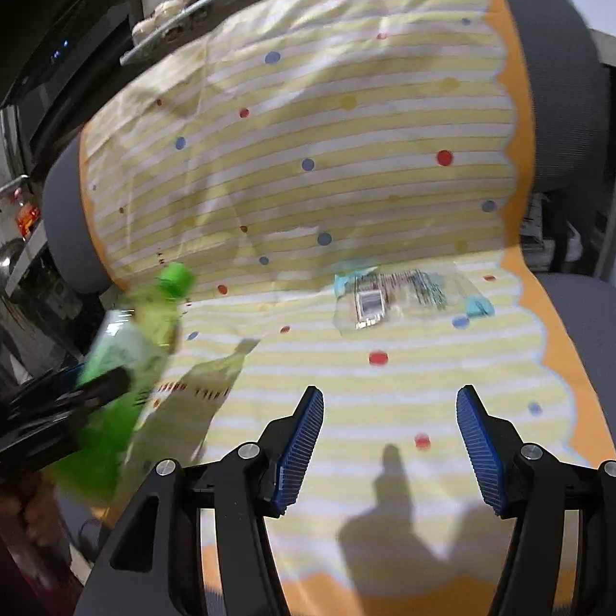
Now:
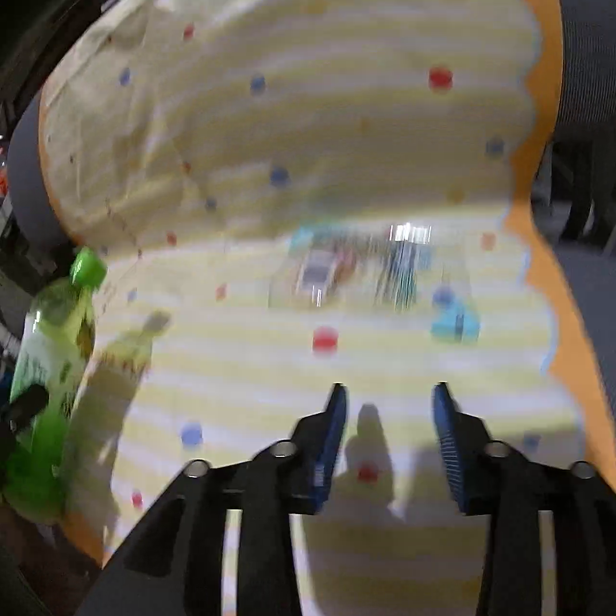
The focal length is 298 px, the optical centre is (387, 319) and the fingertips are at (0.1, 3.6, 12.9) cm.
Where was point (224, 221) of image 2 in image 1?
[274, 275]
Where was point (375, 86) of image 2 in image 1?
[397, 167]
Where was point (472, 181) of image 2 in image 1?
[473, 233]
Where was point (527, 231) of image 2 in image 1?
[519, 268]
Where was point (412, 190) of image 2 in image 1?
[427, 243]
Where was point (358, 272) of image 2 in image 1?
[395, 307]
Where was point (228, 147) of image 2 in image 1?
[283, 214]
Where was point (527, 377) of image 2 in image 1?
[529, 375]
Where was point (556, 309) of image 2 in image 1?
[546, 324]
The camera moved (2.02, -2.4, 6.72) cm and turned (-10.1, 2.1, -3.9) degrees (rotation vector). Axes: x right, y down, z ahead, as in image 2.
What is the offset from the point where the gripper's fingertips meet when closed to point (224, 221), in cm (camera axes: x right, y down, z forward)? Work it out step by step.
Same point in image 1: (274, 275)
Lens distortion: too large to triangulate
Depth: about 25.5 cm
Right of the camera: about -16.4 cm
Down from the camera: about -9.8 cm
From the fingertips = (right, down, depth) - fingertips = (-16.4, -9.8, 25.5) - (0.1, 3.6, 12.9) = (-16.5, -13.4, 12.6) cm
Between the fingers? no
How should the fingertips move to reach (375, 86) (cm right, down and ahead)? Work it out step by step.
Same point in image 1: (397, 167)
Lens distortion: too large to triangulate
Depth: about 15.9 cm
Right of the camera: about -0.9 cm
Down from the camera: about -16.1 cm
From the fingertips = (right, down, depth) - fingertips = (-0.9, -16.1, 15.9) - (0.1, 3.6, 12.9) = (-1.0, -19.7, 3.0) cm
Between the fingers? no
